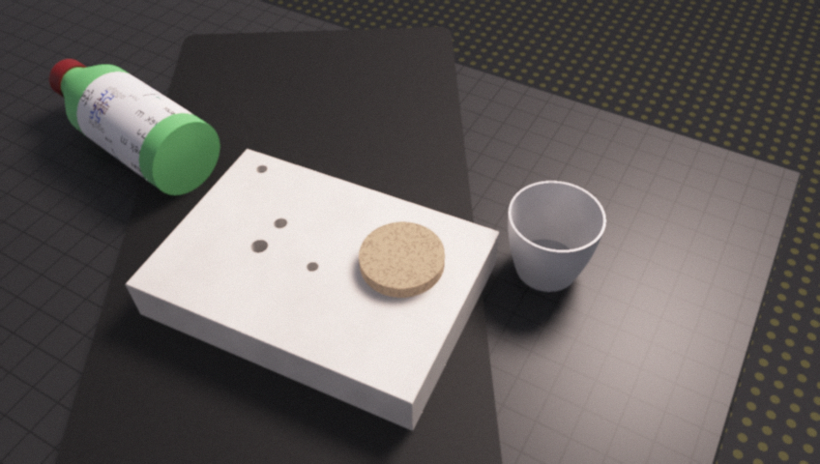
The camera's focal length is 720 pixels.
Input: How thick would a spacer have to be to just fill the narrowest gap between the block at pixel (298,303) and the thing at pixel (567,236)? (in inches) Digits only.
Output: 0.2
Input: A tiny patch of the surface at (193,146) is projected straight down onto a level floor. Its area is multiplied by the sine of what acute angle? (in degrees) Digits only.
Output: 0
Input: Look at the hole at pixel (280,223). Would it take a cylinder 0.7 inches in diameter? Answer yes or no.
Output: No.
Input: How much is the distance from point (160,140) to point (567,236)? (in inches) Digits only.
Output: 11.0
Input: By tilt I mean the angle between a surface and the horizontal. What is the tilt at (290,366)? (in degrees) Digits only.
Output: 90
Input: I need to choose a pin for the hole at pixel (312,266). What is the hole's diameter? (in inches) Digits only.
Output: 0.3
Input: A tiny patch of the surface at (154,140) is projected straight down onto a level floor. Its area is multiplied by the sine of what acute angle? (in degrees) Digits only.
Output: 57
